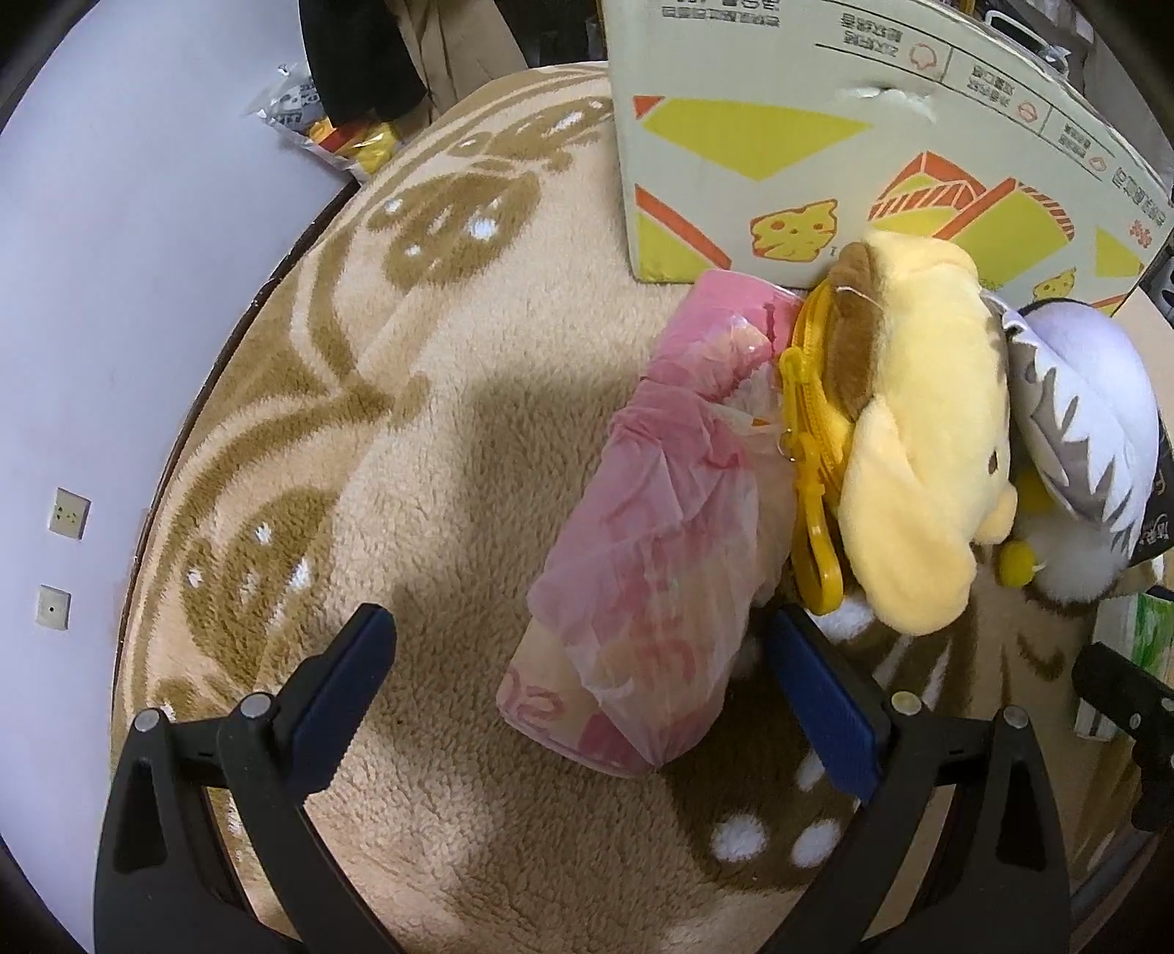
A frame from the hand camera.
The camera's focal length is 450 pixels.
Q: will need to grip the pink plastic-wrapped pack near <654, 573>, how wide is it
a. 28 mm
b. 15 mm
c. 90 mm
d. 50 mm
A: d
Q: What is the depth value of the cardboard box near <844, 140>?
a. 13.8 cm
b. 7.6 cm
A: b
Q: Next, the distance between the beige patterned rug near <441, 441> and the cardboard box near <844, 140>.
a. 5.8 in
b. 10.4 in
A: a
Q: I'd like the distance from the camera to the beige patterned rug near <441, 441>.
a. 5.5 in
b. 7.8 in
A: a
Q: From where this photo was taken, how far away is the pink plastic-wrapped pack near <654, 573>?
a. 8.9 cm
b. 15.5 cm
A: a
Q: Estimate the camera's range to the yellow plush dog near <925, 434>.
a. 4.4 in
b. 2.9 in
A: b
